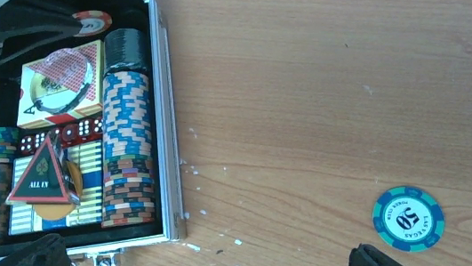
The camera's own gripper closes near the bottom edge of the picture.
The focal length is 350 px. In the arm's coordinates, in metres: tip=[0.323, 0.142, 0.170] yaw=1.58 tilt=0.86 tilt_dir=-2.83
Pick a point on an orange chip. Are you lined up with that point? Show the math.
Orange chip: at (92, 20)
Going straight down, the gripper lands at: (288, 253)
Offset right in the picture ≈ -0.131 m
Offset up in the picture ≈ 0.175 m
Picture right, in the arm's axes = (cos(yaw), sin(yaw)) = (cos(1.58), sin(1.58)) = (-0.009, 1.000)
Picture up, in the arm's axes = (-sin(yaw), cos(yaw)) = (-1.000, -0.009)
Move = offset right × picture right + offset up × picture up = -0.131 × (-0.009, 1.000) + 0.175 × (-1.000, -0.009) = (-0.174, -0.133) m
Goal = tip + move = (0.323, 0.142) + (-0.174, -0.133) = (0.149, 0.009) m
Length of the move = √((-0.174)² + (-0.133)²) = 0.219 m
Lined up (within 0.02 m)? 0.219 ≥ 0.02, so no
